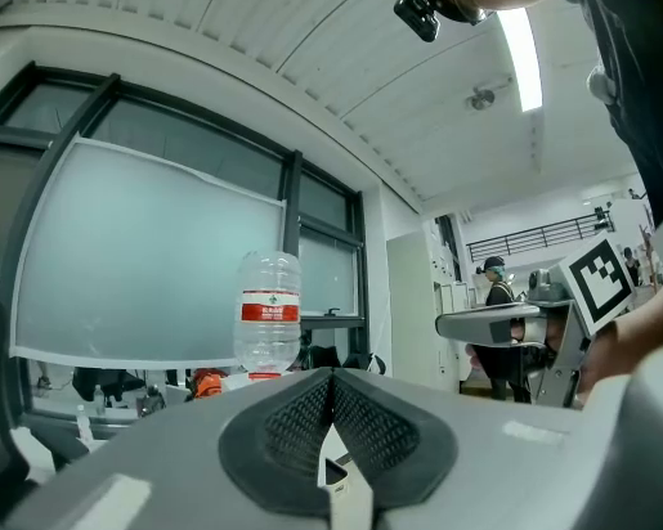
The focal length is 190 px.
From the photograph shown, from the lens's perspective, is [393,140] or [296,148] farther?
[393,140]

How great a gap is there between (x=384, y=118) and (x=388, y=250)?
1270mm

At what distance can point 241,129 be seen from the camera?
132.5 centimetres

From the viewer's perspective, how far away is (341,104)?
1464 mm

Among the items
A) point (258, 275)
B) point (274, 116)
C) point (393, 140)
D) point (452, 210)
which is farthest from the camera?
point (452, 210)

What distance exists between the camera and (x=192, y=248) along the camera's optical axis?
0.99 meters

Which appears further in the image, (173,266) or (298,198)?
(298,198)

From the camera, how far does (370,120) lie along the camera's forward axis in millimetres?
1618

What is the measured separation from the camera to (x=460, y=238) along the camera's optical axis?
19.032ft

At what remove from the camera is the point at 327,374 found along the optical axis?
96mm

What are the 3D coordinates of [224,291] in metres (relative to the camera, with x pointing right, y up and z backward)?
(-0.652, -0.155, -1.090)

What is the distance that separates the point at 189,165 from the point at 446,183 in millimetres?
2923

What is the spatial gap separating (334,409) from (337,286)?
1680 mm

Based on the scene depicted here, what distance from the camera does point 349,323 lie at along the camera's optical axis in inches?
66.56

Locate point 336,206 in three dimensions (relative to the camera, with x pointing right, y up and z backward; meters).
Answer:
(0.057, 0.642, -2.094)

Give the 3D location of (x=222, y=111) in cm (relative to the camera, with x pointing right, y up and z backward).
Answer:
(-82.2, 119.1, -116.6)

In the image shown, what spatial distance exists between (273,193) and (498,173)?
2.86 metres

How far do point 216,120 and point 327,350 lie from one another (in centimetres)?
217.5

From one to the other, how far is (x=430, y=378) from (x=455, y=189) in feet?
8.48

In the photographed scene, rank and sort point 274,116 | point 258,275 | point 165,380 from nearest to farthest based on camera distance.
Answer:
point 258,275 < point 165,380 < point 274,116

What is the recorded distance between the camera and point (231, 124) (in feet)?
4.14

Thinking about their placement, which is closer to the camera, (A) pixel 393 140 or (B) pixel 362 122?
(B) pixel 362 122

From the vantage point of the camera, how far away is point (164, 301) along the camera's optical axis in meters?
0.83
